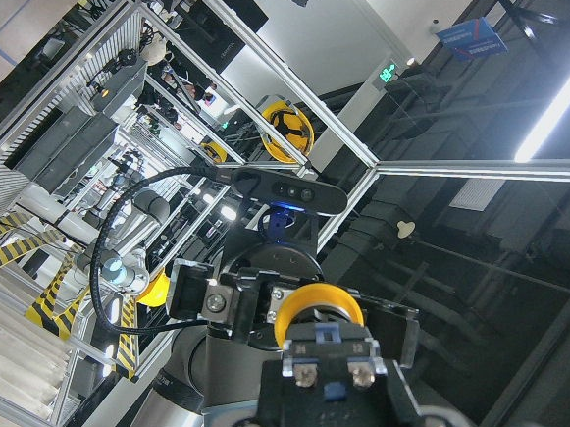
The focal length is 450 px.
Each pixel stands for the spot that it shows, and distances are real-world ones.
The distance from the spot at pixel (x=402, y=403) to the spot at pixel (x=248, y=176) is 23.1 centimeters.
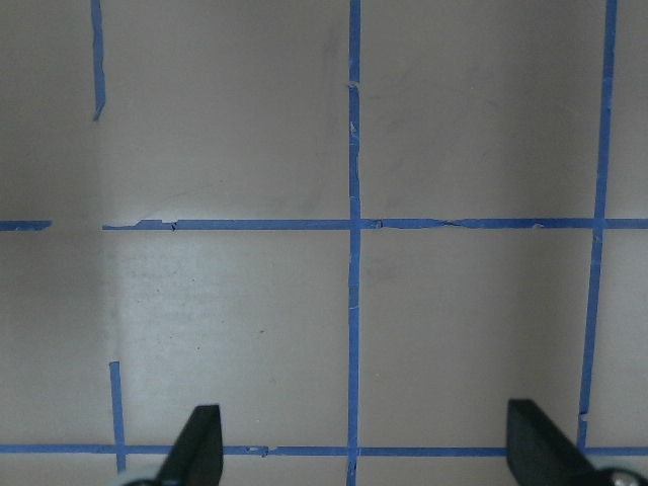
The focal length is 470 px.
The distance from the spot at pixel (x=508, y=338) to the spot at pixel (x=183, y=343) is 33.0 centimeters.
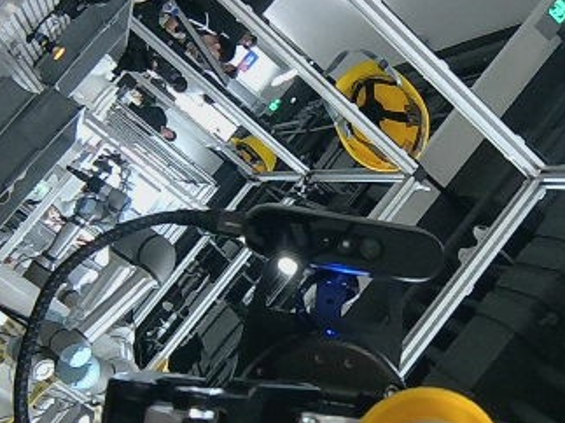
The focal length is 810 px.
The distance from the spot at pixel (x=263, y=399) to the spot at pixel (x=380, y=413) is 6.4 centimeters.
